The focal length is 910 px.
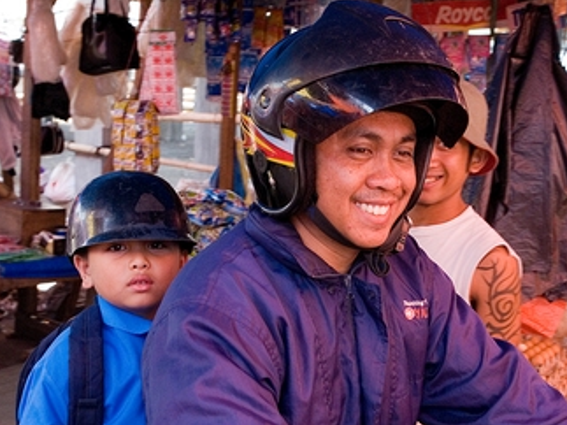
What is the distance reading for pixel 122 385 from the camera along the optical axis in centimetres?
225

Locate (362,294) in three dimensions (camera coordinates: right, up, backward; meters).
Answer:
(0.15, -0.15, -1.70)

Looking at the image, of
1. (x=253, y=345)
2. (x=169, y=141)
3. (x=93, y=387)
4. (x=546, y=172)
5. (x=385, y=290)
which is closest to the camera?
(x=253, y=345)

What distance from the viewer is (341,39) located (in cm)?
156

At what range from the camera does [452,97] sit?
64.5 inches

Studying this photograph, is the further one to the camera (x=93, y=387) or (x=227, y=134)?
(x=227, y=134)

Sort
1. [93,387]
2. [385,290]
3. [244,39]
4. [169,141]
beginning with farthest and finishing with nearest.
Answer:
[169,141]
[244,39]
[93,387]
[385,290]

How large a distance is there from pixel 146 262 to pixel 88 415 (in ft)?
1.47

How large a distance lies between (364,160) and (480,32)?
3.74 meters

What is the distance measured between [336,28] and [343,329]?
0.53 m

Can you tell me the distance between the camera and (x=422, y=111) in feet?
5.65

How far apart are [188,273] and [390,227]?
15.2 inches

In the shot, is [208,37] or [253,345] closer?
[253,345]

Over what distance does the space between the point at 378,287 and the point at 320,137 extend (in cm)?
32

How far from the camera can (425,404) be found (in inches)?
74.6

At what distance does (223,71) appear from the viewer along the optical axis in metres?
6.29

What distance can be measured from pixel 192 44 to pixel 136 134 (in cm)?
75

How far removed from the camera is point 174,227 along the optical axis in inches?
95.8

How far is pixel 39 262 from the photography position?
20.1ft

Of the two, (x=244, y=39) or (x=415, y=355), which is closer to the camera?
(x=415, y=355)

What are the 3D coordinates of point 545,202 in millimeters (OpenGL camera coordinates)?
(1004, 39, -3415)

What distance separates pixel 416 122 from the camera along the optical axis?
1.75 m

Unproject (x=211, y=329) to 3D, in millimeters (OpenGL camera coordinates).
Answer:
(-115, -189, -1473)
